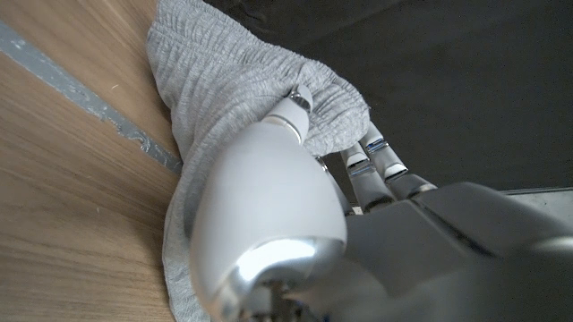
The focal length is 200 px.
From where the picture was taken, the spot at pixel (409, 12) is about 30.5 centimetres away.
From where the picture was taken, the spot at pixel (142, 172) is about 22.2 centimetres away.
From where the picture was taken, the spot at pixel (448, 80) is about 38.0 centimetres away.
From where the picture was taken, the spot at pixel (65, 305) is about 15.7 centimetres away.
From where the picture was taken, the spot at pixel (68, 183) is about 16.6 centimetres away.
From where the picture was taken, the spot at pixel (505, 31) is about 30.8 centimetres away.
